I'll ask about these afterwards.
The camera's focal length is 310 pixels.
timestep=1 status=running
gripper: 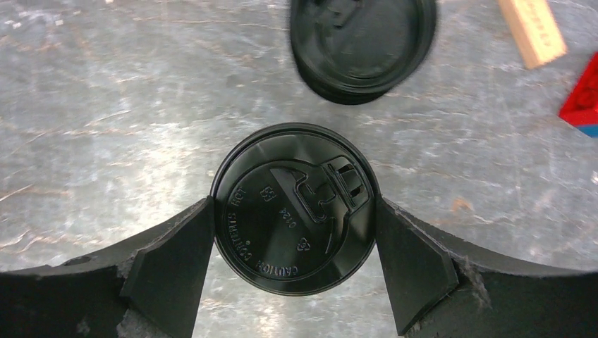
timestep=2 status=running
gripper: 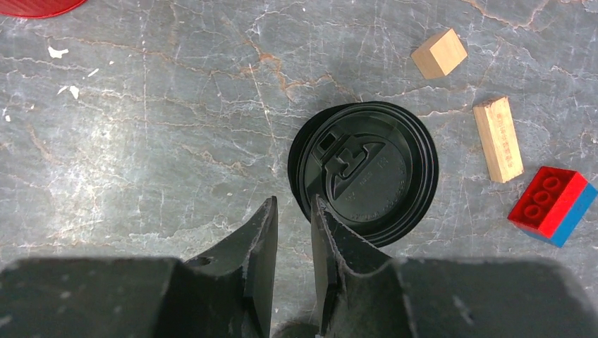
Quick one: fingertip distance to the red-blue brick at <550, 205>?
roughly 26.9 cm

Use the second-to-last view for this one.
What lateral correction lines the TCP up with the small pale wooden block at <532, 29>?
19.0 cm right, more or less.

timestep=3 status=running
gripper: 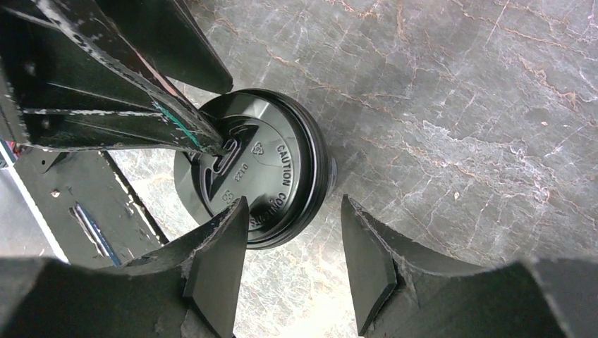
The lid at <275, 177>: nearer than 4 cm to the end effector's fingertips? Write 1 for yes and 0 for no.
1

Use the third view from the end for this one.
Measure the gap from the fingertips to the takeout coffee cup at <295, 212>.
0.6 cm.

